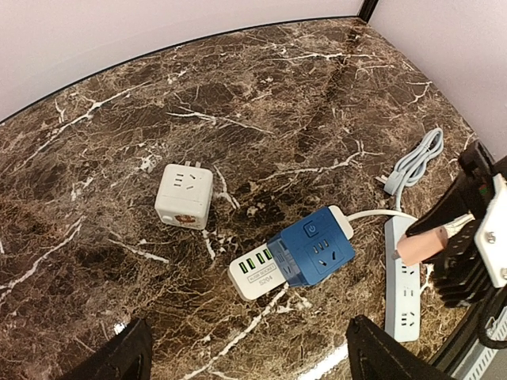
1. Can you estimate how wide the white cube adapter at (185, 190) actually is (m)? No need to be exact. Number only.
0.06
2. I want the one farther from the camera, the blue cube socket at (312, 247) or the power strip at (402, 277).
power strip
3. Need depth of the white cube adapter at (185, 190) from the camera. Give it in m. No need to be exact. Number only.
0.29
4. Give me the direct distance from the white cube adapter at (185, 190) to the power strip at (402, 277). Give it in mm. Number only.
293
